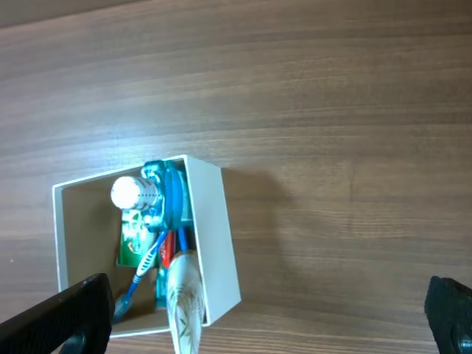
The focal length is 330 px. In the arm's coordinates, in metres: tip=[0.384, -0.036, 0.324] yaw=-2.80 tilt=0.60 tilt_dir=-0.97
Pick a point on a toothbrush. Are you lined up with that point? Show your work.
Toothbrush: at (124, 301)
Going straight down, the gripper lands at: (325, 236)
Error right in the picture: about -0.276 m
Error up in the picture: about -0.094 m
Picture right, in the arm's axes = (cos(yaw), sin(yaw)) = (cos(-2.80), sin(-2.80)) = (-0.942, -0.335)
Picture up, in the arm's axes = (-sin(yaw), cos(yaw)) = (0.335, -0.942)
Move = error right * picture right + error up * picture up = -0.276 * (-0.942, -0.335) + (-0.094) * (0.335, -0.942) = (0.229, 0.181) m
Goal = tip + move = (0.384, -0.036) + (0.229, 0.181) = (0.613, 0.145) m
Distance to move = sqrt(0.229^2 + 0.181^2) = 0.292 m
Lined up (within 0.02 m)? 0.292 >= 0.02, so no
